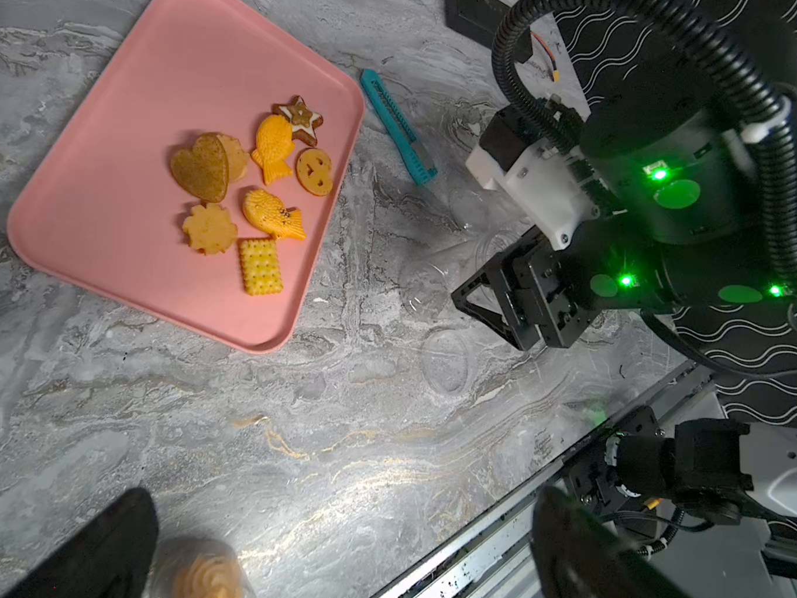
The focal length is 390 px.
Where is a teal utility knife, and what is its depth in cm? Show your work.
Position in the image: (395, 125)
Opposite edges: (361, 72), (429, 181)
Span in the image = sqrt((429 - 361)^2 + (181 - 72)^2) = 128 px
Real span: about 14.2 cm
Distance from the camera = focal length * real span / span in the image = 390 * 14.2 / 128 = 43.3 cm
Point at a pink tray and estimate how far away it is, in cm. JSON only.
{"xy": [160, 110], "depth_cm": 34.8}
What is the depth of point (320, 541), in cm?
32.6
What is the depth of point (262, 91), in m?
0.40
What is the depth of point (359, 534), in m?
0.34
